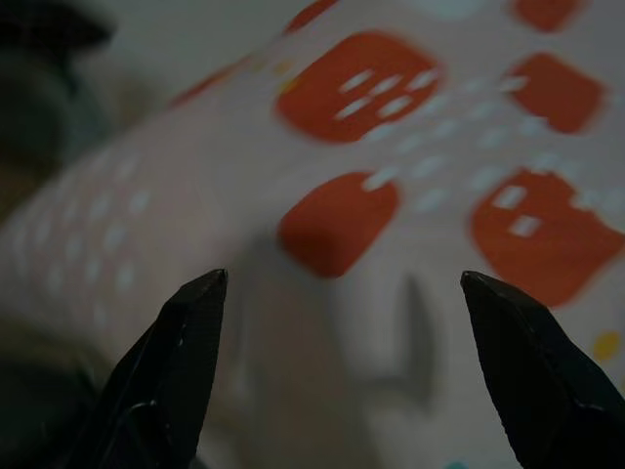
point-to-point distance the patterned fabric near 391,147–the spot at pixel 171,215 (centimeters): 11
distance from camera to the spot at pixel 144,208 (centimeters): 20
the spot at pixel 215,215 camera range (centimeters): 19
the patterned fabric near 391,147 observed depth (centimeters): 20
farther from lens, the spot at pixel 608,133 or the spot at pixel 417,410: spot at pixel 608,133
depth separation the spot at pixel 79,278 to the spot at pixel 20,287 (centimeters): 4
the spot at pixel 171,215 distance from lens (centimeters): 19
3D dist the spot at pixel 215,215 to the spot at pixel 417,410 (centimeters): 12
